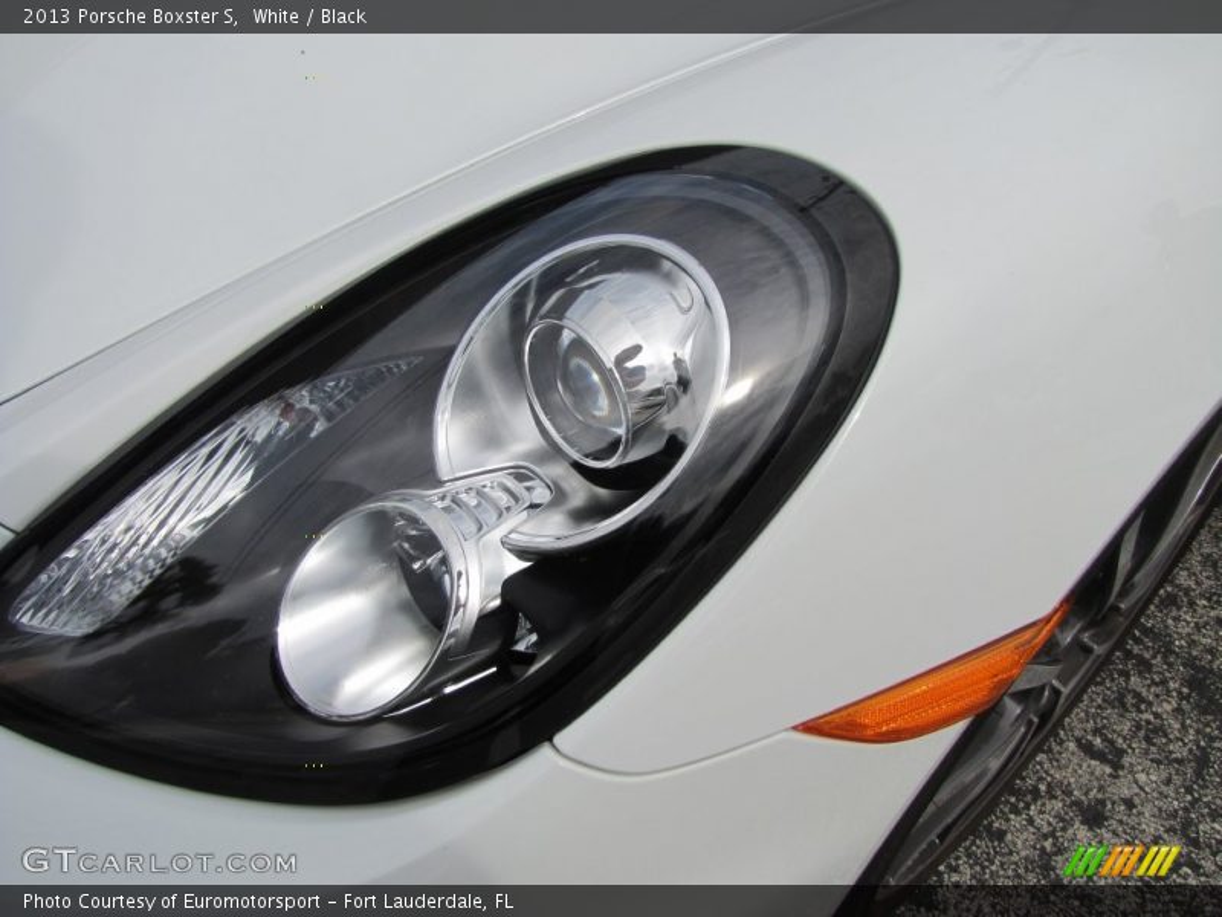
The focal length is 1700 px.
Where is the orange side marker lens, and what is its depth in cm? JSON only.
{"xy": [938, 691], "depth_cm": 86.3}
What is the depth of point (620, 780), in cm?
78.9
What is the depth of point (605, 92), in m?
0.967
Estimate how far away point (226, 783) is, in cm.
78.6
